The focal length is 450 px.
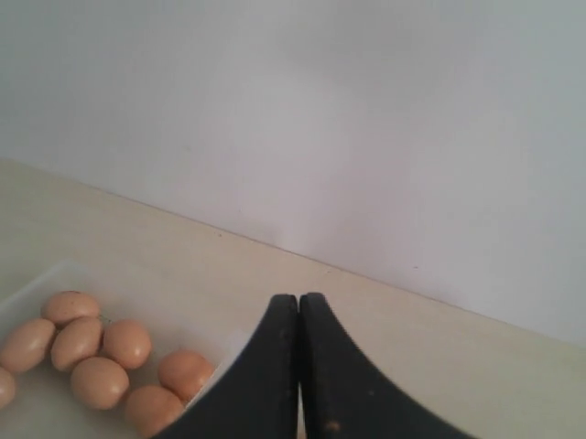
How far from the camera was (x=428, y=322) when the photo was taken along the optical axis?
0.549 metres

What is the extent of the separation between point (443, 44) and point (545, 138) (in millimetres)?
131

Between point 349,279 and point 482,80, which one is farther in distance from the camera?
point 349,279

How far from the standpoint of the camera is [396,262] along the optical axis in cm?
57.2

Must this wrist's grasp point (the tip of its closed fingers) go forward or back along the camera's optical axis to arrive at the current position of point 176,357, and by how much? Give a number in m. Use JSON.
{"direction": "forward", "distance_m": 0.310}

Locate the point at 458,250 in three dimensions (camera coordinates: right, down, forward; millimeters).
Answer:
(194, 56, 527)

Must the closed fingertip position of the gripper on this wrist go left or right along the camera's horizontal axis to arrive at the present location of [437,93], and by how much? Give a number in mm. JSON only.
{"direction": "right", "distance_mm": 142}

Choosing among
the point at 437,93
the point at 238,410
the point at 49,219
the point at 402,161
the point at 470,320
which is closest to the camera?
the point at 238,410

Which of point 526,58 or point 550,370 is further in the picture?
point 550,370

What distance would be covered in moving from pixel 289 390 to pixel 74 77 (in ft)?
2.158

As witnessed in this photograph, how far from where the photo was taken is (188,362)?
0.422 meters

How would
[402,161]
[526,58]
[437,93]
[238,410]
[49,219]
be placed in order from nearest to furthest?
[238,410] < [526,58] < [437,93] < [402,161] < [49,219]

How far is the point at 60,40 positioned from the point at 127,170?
0.634 ft

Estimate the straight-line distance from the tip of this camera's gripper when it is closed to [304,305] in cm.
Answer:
1.6

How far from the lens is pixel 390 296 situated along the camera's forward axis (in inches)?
22.80

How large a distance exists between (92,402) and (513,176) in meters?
0.452

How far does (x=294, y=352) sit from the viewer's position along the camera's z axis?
92mm

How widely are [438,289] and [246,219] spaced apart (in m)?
0.270

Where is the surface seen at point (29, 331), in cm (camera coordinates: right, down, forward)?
(-25.6, 12.7, 44.6)

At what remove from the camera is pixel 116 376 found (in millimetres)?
415

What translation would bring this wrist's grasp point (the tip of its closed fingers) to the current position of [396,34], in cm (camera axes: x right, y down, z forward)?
(9.8, -19.4, 31.3)

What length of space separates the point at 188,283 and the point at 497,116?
1.319 ft

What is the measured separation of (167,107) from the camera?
1.936ft

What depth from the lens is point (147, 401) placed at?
392 mm

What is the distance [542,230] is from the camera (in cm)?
47.5

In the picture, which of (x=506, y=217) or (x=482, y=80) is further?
(x=506, y=217)

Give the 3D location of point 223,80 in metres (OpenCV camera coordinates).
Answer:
(-0.080, -0.143, 0.535)
